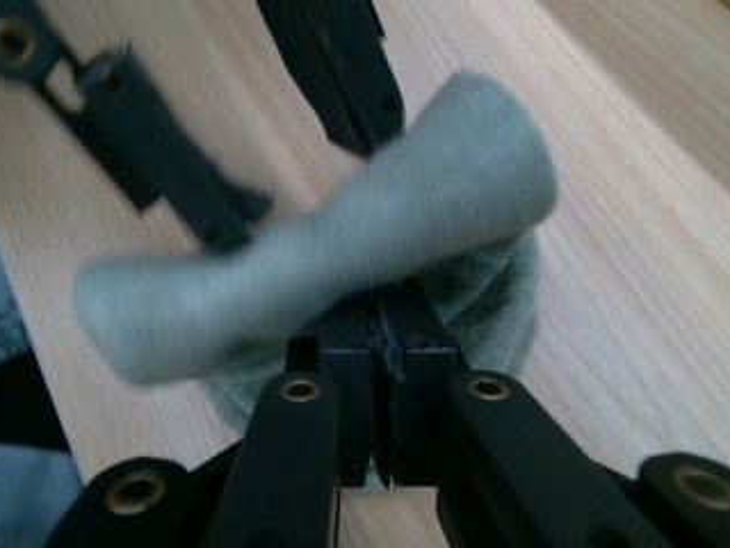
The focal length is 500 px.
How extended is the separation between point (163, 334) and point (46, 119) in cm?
11.1

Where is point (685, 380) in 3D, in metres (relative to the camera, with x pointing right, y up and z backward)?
(0.075, -0.025, -0.122)

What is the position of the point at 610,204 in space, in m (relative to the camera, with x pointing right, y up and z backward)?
(0.064, 0.018, -0.136)

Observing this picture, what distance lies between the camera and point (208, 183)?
0.076 metres

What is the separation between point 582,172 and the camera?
0.139m

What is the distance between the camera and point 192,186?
0.074 meters

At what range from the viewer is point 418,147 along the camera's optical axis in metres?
0.072

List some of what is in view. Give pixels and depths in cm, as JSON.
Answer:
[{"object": "grey knitted sock", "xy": [331, 259], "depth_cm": 6.7}]

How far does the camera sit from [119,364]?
0.077 metres

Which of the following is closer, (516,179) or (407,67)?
(516,179)

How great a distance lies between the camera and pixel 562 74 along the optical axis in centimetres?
14.9

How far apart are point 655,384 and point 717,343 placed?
19mm

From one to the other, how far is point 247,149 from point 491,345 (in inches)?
3.41

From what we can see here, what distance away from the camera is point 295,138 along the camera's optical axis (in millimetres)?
142

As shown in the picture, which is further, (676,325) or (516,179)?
(676,325)

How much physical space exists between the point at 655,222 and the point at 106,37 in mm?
172

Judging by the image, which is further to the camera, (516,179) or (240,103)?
(240,103)

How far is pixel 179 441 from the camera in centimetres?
11.5
